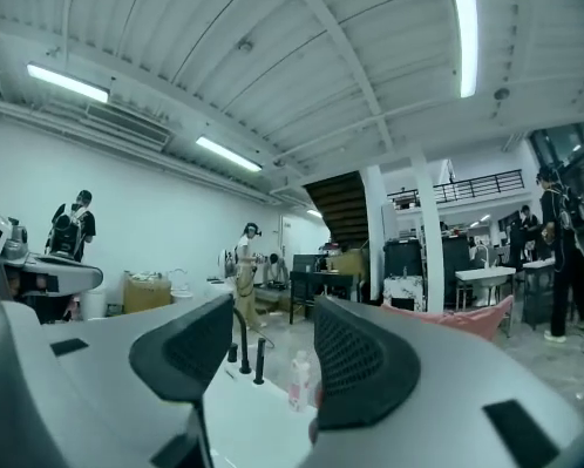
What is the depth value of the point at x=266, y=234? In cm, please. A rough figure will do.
Approximately 479 cm.

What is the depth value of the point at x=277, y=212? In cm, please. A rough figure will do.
Approximately 517 cm.

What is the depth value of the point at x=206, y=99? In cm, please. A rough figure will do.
Approximately 164 cm.

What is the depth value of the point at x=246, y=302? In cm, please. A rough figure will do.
Approximately 248 cm.

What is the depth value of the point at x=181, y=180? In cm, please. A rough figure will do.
Approximately 293 cm.

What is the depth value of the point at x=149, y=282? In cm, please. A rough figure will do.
Approximately 195 cm.

